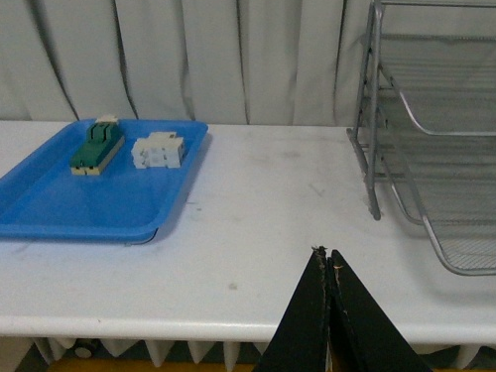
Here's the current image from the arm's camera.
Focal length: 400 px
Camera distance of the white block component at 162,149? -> approx. 63.7 cm
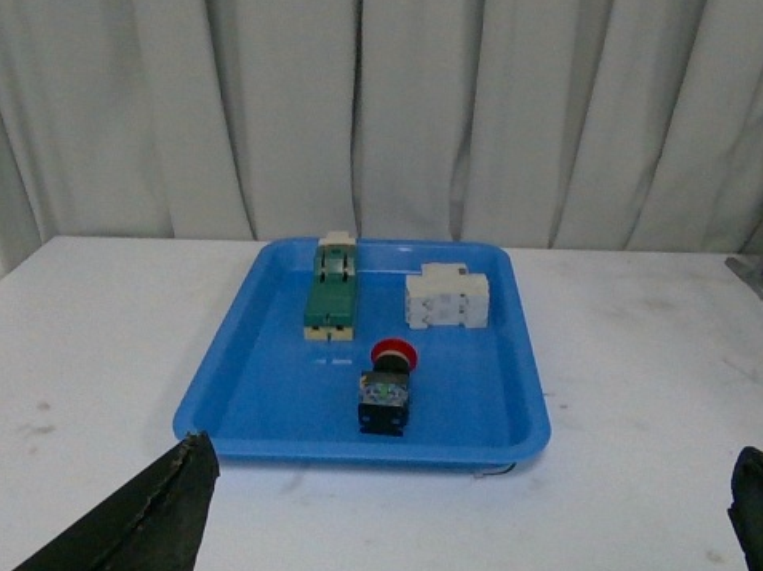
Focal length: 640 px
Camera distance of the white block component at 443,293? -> approx. 58.6 cm
